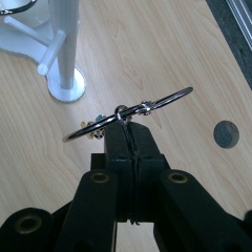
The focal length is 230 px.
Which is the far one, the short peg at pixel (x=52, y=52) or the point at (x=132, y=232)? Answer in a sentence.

That's the point at (x=132, y=232).

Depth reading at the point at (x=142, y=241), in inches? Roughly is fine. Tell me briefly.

Depth: 14 inches.

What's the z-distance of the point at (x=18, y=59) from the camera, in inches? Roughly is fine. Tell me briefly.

Roughly 13 inches.

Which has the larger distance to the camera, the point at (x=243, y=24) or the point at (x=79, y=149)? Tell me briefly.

Probably the point at (x=243, y=24).

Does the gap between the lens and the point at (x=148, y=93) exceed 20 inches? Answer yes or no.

No.

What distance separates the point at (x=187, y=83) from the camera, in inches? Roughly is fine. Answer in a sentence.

I'd estimate 16 inches.

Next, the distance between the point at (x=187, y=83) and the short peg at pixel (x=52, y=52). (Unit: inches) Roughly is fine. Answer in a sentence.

That's roughly 12 inches.

